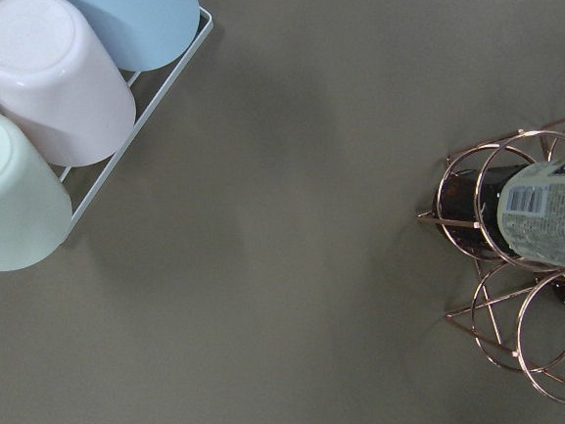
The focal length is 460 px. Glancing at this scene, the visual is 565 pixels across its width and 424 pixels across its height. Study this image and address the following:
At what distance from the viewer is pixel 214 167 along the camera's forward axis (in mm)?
377

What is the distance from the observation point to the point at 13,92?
0.230 m

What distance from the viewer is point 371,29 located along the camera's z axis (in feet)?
1.263

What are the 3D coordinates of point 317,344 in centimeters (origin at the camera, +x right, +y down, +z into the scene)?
(3.0, 11.1, 38.4)

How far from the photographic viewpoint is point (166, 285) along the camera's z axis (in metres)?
0.375

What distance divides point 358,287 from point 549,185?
0.169 meters

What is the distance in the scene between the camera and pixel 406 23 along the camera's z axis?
0.387 meters

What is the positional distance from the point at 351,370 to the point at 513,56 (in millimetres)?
302

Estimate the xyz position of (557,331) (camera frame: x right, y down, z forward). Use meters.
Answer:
(0.239, 0.104, 0.398)

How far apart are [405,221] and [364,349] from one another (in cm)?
11.3

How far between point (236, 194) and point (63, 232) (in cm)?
13.6

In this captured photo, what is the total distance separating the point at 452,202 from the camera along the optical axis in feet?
1.186

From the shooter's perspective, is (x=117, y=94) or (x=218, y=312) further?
(x=218, y=312)

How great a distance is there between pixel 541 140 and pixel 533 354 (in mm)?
185

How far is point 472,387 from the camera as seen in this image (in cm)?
39.3

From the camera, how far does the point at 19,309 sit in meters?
0.367

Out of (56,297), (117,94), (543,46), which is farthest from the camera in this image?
(543,46)

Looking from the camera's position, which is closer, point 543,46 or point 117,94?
point 117,94

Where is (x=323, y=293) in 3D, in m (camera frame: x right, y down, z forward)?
(0.035, 0.068, 0.384)

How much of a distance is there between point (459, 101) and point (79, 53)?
11.83 inches

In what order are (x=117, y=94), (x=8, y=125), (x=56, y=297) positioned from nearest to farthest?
(x=8, y=125) < (x=117, y=94) < (x=56, y=297)

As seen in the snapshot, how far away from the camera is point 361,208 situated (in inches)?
15.18

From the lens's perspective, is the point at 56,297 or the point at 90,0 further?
the point at 56,297
